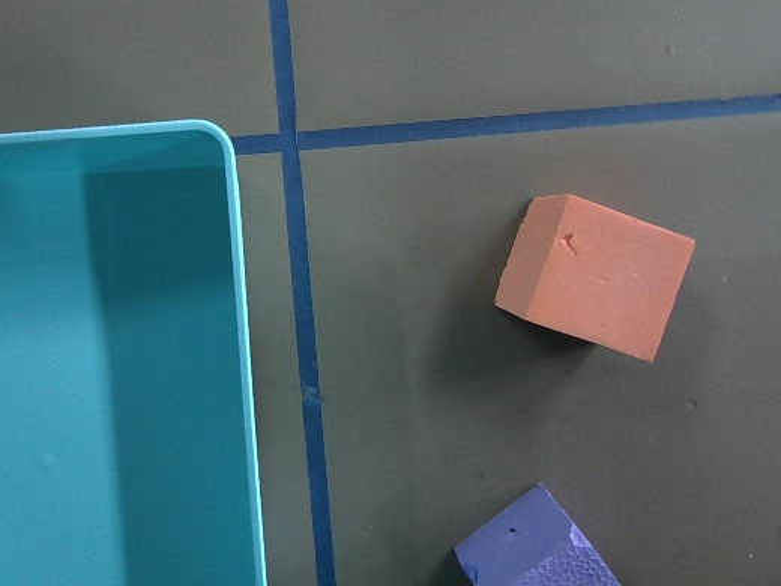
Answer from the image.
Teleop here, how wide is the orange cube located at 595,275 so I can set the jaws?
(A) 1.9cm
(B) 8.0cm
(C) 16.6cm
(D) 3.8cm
B
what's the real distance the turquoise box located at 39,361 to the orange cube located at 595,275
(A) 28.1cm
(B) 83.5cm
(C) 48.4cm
A
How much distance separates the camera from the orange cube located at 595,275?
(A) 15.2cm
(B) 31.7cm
B
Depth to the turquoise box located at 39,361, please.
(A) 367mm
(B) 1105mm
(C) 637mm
A
